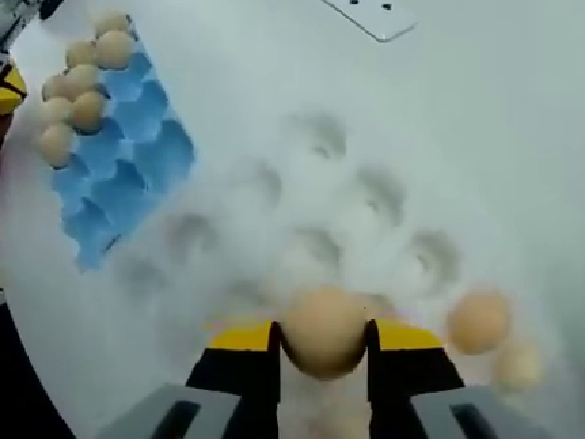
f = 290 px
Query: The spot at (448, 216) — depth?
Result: 152 millimetres.
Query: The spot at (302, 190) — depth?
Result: 165 millimetres.
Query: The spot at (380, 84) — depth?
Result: 176 millimetres.
